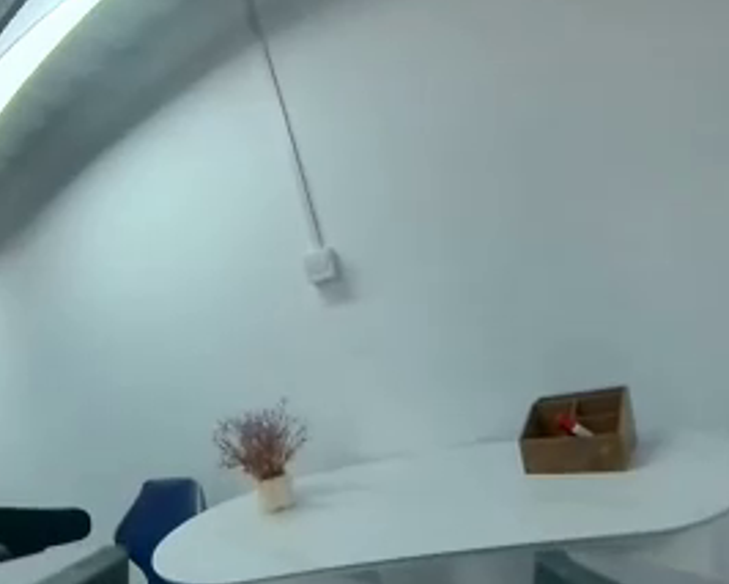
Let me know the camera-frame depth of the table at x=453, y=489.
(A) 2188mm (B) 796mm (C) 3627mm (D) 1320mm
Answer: (B)
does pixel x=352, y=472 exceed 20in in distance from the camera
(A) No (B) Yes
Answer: (B)
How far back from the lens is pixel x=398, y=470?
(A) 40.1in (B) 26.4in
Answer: (A)
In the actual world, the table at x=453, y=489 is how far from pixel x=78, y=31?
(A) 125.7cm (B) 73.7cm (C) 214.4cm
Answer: (C)
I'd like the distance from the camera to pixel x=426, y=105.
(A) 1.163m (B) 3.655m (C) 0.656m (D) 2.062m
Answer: (A)
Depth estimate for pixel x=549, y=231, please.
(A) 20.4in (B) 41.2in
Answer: (B)
